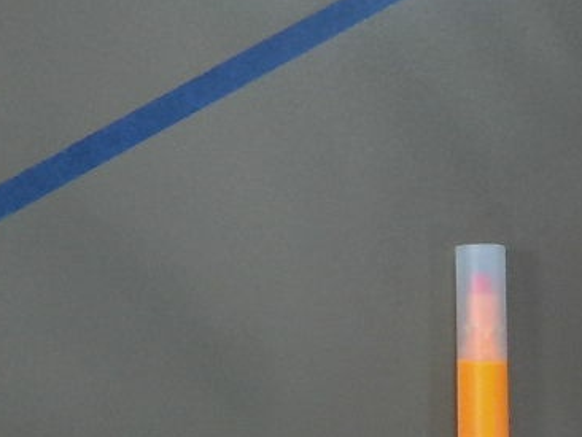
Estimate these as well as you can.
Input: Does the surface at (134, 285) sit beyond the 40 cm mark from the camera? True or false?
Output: false
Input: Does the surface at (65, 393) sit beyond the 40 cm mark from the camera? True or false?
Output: false
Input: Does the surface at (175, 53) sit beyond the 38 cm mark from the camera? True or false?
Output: false
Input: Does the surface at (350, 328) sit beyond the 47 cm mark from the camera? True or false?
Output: false
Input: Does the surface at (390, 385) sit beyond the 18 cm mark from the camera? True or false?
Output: true
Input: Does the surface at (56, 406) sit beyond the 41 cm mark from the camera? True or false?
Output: false
